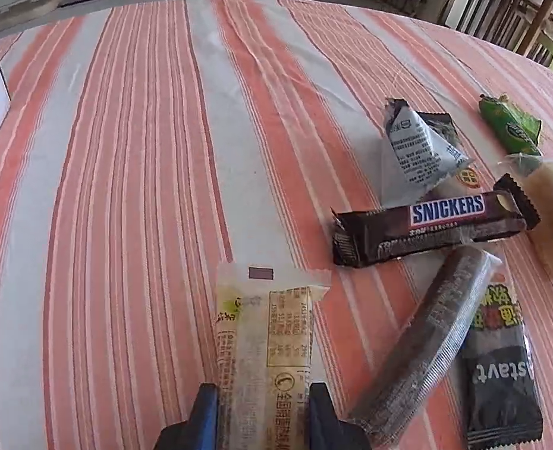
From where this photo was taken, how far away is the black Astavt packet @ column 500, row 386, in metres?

0.123

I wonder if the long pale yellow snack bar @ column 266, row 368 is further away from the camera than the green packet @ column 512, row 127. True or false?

False.

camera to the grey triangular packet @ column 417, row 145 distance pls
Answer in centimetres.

17.1

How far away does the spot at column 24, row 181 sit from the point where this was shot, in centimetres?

16.8

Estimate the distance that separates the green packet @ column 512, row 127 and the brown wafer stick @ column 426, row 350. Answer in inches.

9.0

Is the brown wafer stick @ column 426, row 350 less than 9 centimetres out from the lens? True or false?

False.

